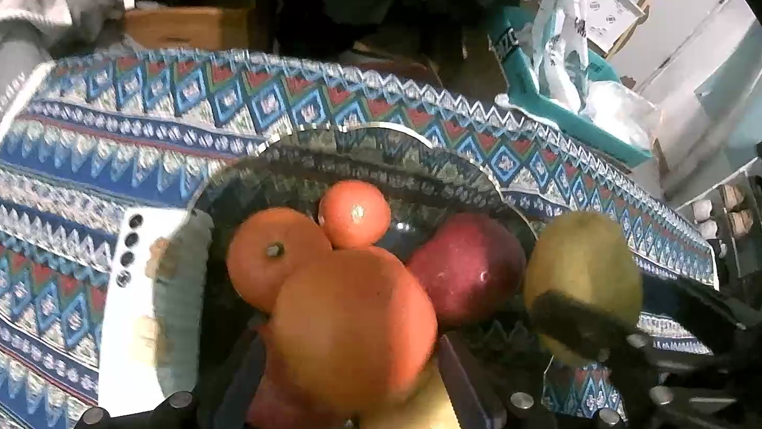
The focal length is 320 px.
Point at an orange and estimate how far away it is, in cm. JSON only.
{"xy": [352, 328], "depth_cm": 9.7}
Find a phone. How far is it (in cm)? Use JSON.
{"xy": [128, 312], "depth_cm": 17.7}
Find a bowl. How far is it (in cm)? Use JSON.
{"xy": [378, 148], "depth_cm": 21.3}
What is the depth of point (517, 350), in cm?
20.5
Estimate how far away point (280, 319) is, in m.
0.104
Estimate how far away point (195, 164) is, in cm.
22.4
